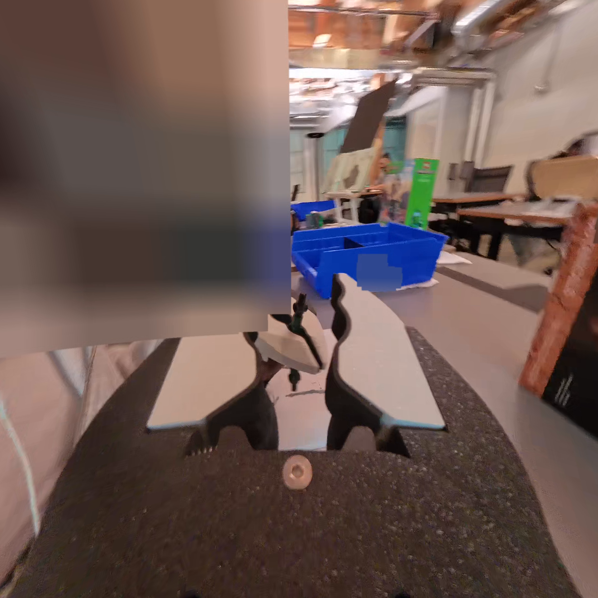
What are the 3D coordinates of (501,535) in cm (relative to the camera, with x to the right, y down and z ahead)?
(3.4, 4.0, 4.2)

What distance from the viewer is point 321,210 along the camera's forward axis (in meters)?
1.642

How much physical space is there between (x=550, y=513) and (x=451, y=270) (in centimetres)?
55.1

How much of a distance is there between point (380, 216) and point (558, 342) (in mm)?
892

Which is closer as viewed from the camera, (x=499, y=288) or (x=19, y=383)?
(x=19, y=383)

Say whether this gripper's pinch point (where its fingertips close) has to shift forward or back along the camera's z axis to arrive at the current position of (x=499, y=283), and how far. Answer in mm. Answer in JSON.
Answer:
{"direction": "forward", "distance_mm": 400}

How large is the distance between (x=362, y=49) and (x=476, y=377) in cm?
588.5

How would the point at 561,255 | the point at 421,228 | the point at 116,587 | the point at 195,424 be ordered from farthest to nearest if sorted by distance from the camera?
the point at 421,228 > the point at 561,255 > the point at 195,424 > the point at 116,587

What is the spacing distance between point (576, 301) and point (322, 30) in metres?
5.425

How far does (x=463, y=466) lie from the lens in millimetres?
54

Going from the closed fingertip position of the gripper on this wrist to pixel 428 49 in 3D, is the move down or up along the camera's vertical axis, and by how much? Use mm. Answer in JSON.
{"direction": "up", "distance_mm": 4443}

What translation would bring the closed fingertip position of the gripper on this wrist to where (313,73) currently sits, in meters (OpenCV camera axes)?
(0.226, -3.568, 3.829)

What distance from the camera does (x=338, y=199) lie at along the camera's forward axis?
48.25 inches

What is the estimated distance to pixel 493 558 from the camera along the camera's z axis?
1.56 inches

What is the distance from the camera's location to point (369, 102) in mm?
1090

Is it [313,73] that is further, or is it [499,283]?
[313,73]

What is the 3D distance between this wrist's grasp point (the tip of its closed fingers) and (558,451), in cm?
27.1

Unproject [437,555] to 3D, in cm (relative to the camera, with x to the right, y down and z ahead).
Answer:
(2.2, 4.1, 4.0)

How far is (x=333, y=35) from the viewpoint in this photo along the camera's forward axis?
4.061 metres

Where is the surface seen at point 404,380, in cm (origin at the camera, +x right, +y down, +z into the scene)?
(3.1, 2.3, 7.2)

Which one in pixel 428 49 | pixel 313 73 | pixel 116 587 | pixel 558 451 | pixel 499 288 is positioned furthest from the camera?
pixel 428 49

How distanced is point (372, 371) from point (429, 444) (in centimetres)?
2.2

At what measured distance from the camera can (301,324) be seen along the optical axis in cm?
18.3

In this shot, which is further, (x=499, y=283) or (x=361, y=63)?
(x=361, y=63)

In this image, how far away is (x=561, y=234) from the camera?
1489 millimetres

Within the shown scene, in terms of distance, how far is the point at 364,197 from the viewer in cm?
428.5

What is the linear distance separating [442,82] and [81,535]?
6.161 meters
